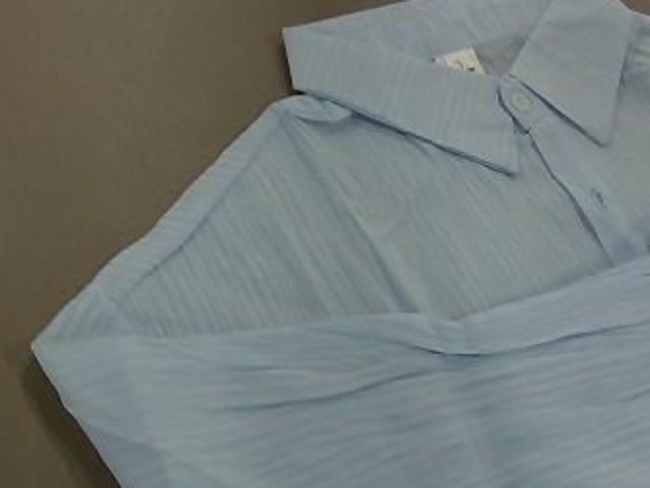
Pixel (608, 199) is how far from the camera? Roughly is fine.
Somewhere near 48 cm.
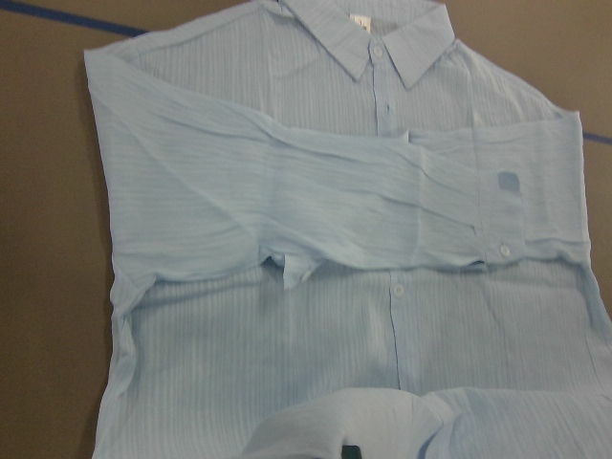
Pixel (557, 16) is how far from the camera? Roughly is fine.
Somewhere near 71 cm.
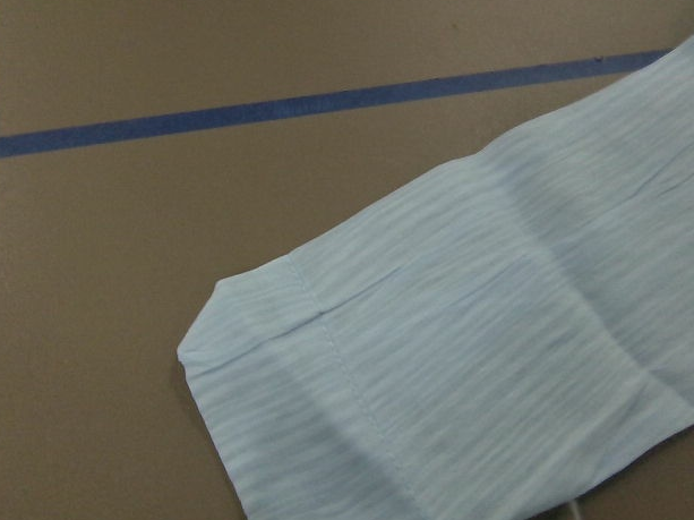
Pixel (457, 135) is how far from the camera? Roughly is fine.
Somewhere near 22 cm.
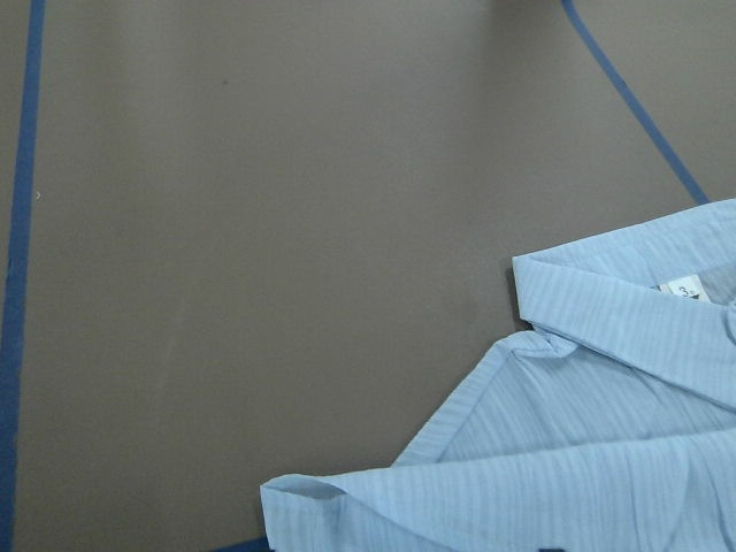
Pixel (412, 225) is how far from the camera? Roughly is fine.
Somewhere near 32 cm.
